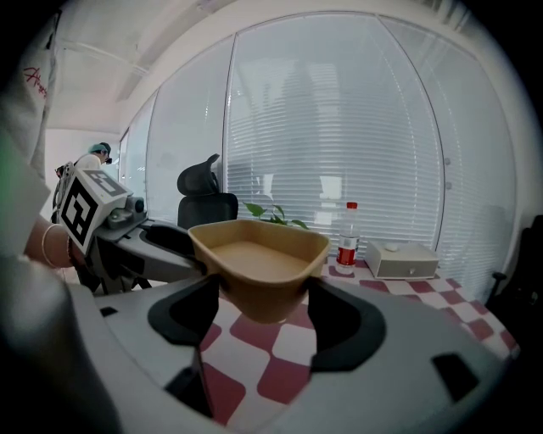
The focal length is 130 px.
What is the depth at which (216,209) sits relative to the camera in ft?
1.583

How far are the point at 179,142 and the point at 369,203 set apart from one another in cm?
120.6

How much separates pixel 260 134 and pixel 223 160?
0.792 feet

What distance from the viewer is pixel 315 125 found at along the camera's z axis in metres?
0.458

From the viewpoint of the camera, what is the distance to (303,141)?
1.611ft

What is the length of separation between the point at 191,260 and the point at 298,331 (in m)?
0.228

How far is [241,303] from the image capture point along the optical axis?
0.081m

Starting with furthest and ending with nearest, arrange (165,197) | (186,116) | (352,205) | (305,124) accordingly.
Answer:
(165,197)
(186,116)
(305,124)
(352,205)

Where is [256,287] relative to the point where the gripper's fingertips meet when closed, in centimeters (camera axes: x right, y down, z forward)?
(0.2, -1.1, -3.8)

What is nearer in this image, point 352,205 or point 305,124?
point 352,205

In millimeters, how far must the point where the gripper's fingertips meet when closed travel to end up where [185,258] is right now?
75

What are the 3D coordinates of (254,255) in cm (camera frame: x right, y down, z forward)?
(-1.3, 4.4, 14.1)

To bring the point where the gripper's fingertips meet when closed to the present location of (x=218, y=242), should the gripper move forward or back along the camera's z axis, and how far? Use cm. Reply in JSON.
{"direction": "forward", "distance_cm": 4.6}

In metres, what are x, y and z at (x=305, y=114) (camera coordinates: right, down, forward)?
(0.178, -0.453, 0.461)

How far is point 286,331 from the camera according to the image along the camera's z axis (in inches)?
7.43

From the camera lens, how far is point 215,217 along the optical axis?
0.479 metres

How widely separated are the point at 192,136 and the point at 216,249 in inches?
36.08

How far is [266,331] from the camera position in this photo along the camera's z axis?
0.191 metres

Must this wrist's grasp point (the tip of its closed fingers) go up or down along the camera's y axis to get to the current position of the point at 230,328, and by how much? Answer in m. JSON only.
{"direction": "down", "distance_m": 0.163}

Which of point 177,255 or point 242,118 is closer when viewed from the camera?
point 177,255

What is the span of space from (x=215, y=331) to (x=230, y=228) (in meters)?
0.210

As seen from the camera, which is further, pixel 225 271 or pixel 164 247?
pixel 164 247

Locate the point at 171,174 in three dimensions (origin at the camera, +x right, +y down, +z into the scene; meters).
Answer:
(-0.719, -0.327, 0.830)

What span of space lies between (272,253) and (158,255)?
12.1 centimetres

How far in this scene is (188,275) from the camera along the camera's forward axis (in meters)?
0.108

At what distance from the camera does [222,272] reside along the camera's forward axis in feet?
0.276

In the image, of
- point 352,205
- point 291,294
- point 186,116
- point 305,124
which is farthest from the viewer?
point 186,116
